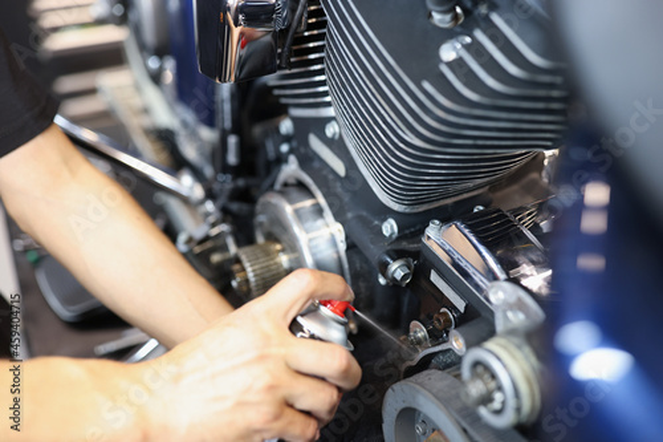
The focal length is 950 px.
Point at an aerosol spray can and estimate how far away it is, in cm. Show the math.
Position in the image: (324, 323)
Edges: (292, 321), (346, 324)
Span in the image = √((346 − 292)² + (324 − 321)²) = 54 px
Real span ≈ 5.2 cm
Distance from the camera = focal length × real span ÷ span in the image = 950 × 5.2 ÷ 54 = 91.5 cm
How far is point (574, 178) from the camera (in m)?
0.796
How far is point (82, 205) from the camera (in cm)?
108.3
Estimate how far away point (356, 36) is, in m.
0.884
